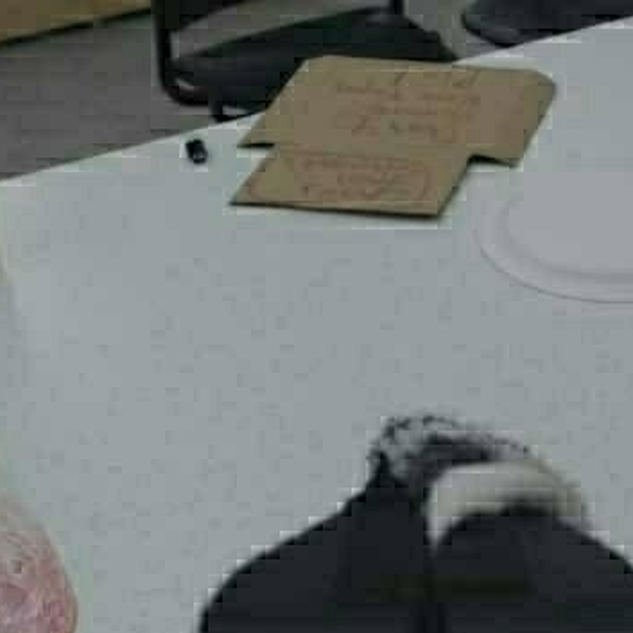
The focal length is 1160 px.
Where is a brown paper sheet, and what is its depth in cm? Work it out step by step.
Location: (372, 135)
Edge pixels: (252, 128), (526, 145)
Size in pixels = √((526 - 252)² + (145 - 128)²) = 275 px
True size ≈ 25.4 cm
Distance = focal length × true size / size in pixels = 1160 × 25.4 / 275 = 107.1 cm
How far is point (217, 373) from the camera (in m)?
0.756
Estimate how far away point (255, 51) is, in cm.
198.7
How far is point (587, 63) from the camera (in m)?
1.151
